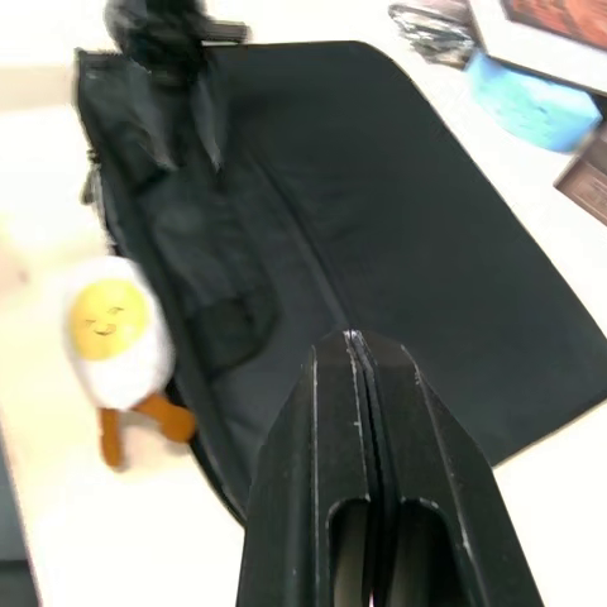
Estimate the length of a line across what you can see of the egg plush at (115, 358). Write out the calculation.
True size ≈ 5.1 cm
Edges: (76, 372), (171, 340)
Size in the image = sqrt((171 - 76)^2 + (372 - 340)^2) = 100 px
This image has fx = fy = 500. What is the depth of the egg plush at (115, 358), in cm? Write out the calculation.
Distance = focal length * true size / size in the image = 500 * 5.1 / 100 = 25.5 cm
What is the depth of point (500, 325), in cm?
31.6
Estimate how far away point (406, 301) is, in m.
0.30
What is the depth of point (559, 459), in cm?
30.7
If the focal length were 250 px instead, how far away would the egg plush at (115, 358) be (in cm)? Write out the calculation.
Distance = focal length * true size / size in the image = 250 * 5.1 / 100 = 12.8 cm
